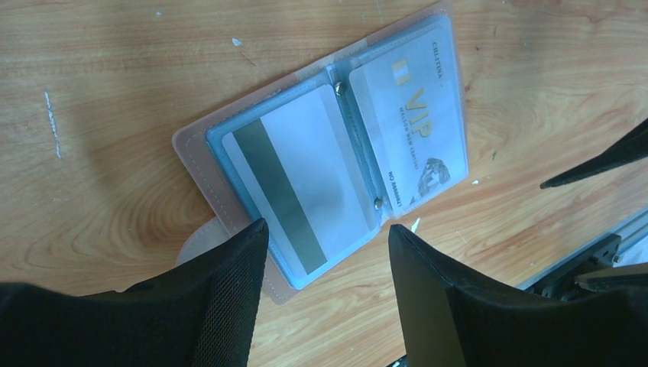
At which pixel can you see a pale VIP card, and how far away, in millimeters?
(408, 126), 172 millimeters

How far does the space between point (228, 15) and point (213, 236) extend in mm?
94

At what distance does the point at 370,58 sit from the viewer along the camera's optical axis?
151mm

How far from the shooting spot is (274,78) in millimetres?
144

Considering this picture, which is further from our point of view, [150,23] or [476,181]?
[476,181]

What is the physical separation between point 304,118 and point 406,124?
0.06 meters

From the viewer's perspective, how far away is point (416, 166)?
18.4 cm

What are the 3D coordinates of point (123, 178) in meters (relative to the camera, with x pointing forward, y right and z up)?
(0.126, -0.079, 0.003)

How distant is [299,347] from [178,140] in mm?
144

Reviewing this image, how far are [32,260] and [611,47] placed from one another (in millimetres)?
428

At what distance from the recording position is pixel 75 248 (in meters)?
0.12

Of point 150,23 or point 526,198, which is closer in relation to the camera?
point 150,23

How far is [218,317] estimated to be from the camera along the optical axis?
0.09 m

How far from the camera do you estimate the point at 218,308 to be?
84 millimetres

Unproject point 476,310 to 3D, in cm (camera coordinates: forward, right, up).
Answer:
(6.1, 2.7, -2.3)

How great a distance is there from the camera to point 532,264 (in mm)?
344

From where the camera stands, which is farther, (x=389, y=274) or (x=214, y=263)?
(x=389, y=274)

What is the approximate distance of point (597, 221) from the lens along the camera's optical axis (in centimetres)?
40.7
